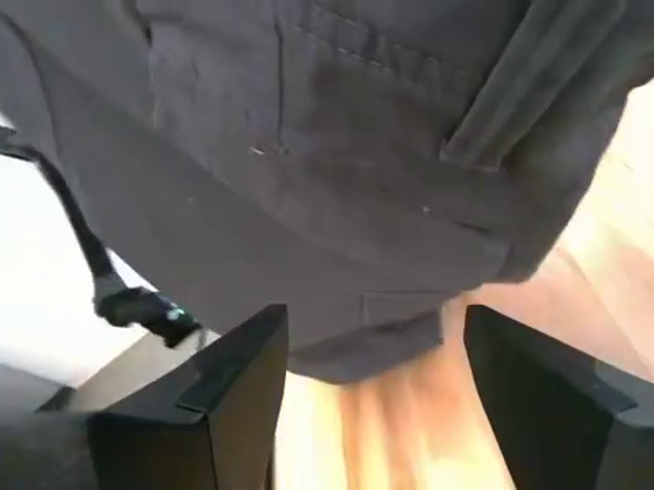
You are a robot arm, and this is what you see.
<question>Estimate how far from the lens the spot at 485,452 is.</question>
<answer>Around 323 mm.</answer>
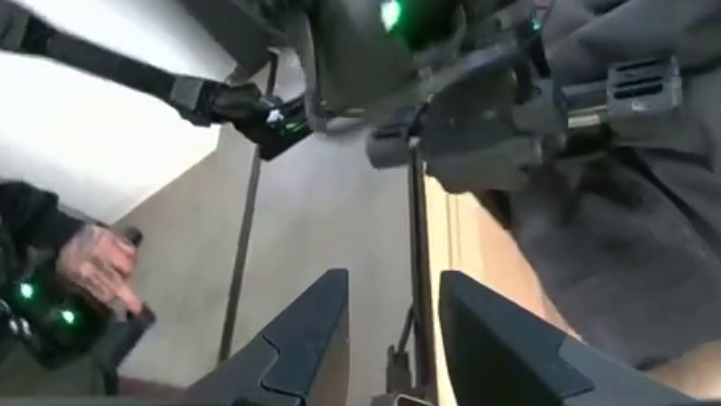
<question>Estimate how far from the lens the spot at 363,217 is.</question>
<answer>Around 1715 mm.</answer>
